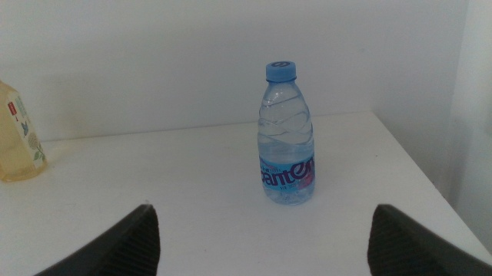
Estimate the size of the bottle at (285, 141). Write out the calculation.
Actual size ~ 16.4 cm
Endpoints: (278, 61), (291, 204)
Size in pixels = sqrt((291 - 278)**2 + (204 - 61)**2) = 144 px
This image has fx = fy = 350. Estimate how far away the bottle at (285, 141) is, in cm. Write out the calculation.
Distance from the camera = focal length * actual size / size in pixels = 350 * 16.4 / 144 = 39.9 cm
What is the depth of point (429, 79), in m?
0.603
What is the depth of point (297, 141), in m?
0.373
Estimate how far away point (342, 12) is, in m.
0.554
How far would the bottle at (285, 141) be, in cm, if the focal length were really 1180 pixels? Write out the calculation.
Distance from the camera = focal length * actual size / size in pixels = 1180 * 16.4 / 144 = 134.4 cm
